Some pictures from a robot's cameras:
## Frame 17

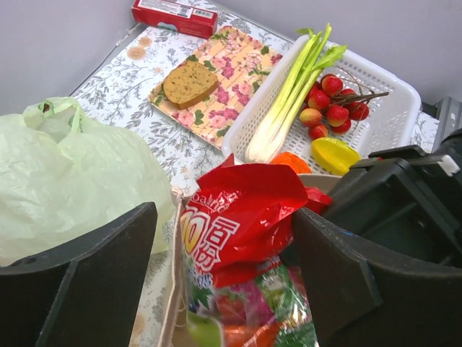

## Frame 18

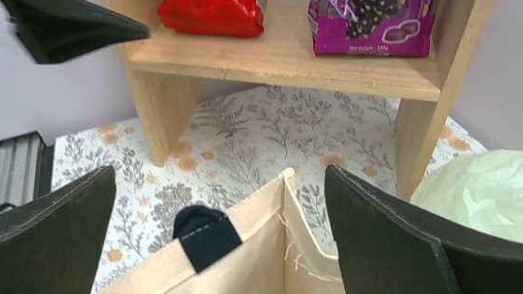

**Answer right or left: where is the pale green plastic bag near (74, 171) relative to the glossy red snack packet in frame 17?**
left

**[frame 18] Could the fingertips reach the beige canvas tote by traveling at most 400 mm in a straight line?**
Yes

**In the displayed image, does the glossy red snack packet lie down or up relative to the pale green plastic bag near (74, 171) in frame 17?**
down

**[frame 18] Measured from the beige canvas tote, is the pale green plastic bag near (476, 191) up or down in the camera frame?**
up

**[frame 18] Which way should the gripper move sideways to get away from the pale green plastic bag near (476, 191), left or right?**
left

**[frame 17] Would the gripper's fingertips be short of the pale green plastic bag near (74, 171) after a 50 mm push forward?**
Yes

